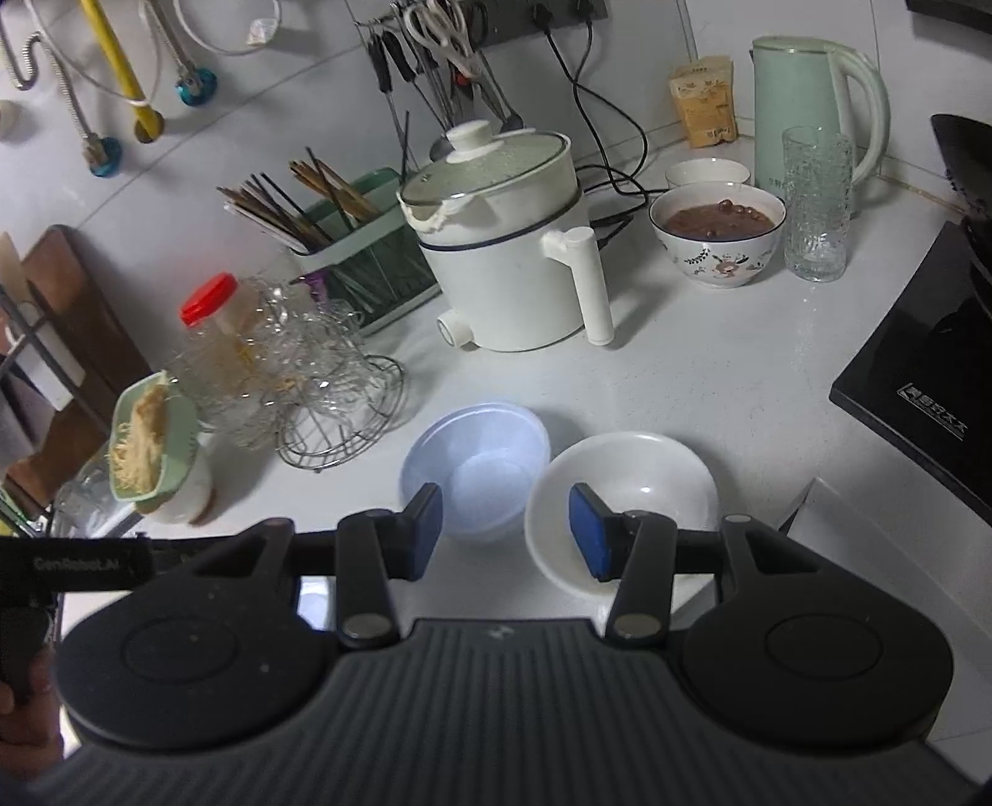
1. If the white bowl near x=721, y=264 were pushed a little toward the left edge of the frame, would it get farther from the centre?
no
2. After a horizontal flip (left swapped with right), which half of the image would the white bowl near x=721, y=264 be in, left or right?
left
